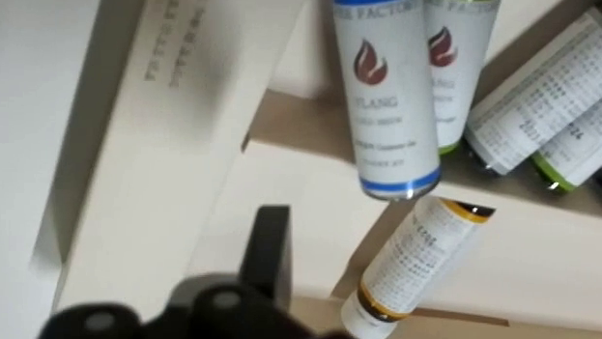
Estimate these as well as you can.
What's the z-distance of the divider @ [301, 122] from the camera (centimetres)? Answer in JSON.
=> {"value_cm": 22.0}
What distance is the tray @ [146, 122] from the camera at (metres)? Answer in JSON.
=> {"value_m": 0.191}
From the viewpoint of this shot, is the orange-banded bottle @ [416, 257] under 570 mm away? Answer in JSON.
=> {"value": true}
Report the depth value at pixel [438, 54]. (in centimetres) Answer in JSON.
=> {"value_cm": 19.6}
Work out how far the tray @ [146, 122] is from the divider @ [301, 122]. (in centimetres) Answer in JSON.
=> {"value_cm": 5.0}
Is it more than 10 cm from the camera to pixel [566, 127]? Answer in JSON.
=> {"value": true}
